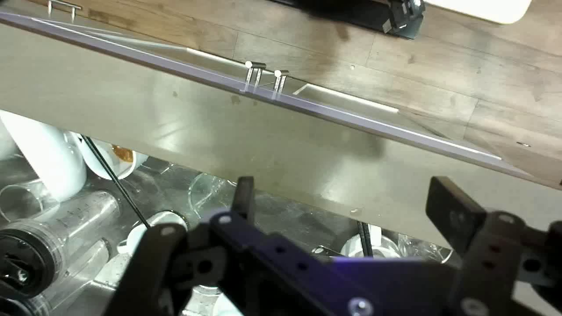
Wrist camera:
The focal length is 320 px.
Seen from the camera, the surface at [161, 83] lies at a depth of 34.4 cm.
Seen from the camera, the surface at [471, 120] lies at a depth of 129.3 cm.
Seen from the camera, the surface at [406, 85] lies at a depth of 128.6 cm.
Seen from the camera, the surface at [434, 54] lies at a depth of 124.1 cm.
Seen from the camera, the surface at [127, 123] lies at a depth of 35.9 cm.
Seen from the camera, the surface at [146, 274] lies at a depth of 9.0 cm.
